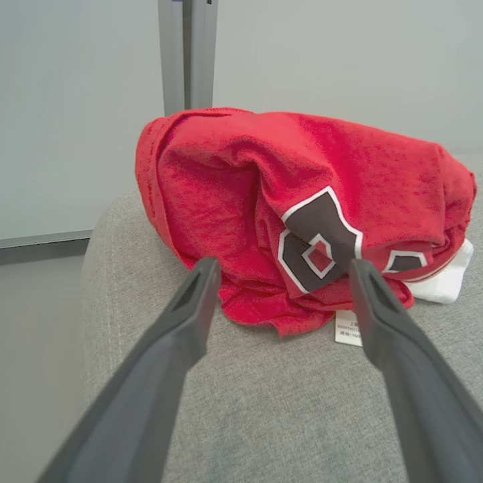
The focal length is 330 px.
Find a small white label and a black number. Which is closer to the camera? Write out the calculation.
Small white label: at (346, 327), depth ≈ 19.7 cm
Black number: at (321, 236), depth ≈ 15.0 cm
Depths: 15.0 < 19.7
Closer to the camera: black number
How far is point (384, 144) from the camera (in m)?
0.15
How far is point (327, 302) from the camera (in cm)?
18.7
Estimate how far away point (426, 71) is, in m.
0.63
